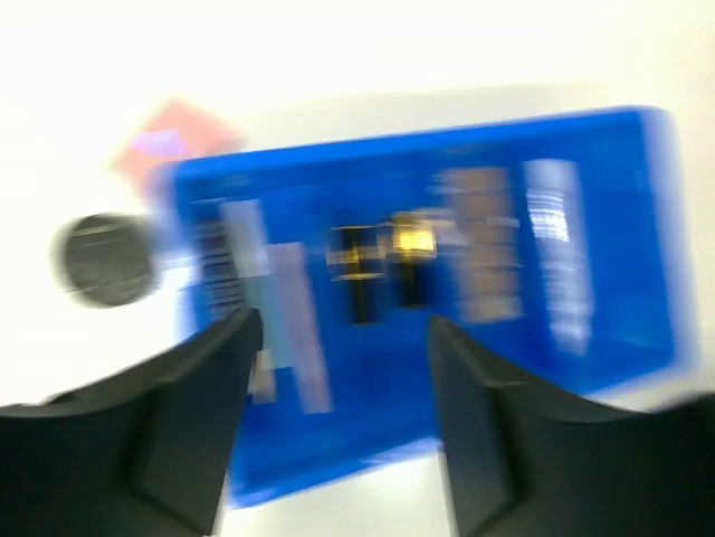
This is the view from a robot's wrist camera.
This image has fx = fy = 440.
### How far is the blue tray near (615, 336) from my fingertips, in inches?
13.3

